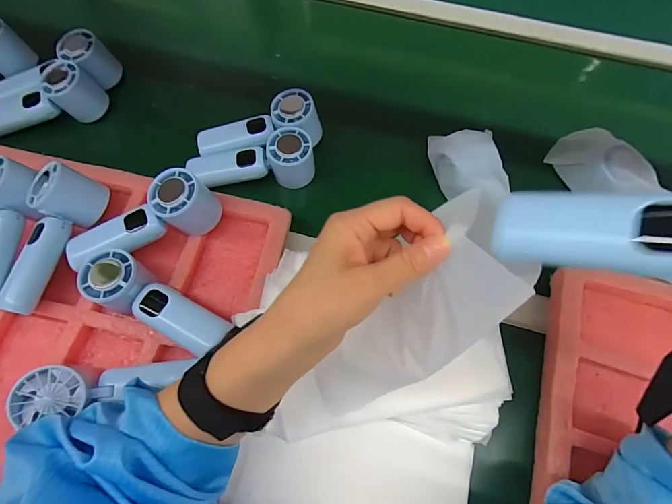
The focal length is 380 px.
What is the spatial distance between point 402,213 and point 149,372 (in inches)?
11.07

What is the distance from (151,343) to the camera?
1.198 ft

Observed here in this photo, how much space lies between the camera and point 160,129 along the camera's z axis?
1.977 feet

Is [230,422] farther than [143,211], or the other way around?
[143,211]

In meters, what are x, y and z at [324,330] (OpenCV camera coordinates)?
(-0.006, 0.045, 0.218)

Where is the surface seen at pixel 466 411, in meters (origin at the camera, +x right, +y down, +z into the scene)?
(0.128, 0.156, 0.369)

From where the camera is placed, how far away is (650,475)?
270 millimetres

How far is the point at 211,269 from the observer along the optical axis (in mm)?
413

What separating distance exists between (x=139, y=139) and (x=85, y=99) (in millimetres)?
127

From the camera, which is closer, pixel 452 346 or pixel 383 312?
pixel 452 346

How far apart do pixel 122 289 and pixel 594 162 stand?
1.709ft

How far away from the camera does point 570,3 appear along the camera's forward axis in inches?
31.85

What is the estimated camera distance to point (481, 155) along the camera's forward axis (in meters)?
0.434

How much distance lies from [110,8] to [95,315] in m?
0.610

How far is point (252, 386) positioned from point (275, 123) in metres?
0.320

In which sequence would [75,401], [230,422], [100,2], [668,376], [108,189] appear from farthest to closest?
1. [100,2]
2. [108,189]
3. [75,401]
4. [668,376]
5. [230,422]

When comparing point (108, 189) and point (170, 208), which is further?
point (108, 189)

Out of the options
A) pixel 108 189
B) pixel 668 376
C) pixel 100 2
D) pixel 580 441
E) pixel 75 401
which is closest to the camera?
pixel 668 376

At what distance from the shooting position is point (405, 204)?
0.792 ft

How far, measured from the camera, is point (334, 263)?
0.743 ft

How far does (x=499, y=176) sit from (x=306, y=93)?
247 mm

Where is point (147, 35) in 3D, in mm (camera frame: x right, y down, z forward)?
(-373, -428, 742)

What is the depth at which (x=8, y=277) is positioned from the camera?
0.358 meters
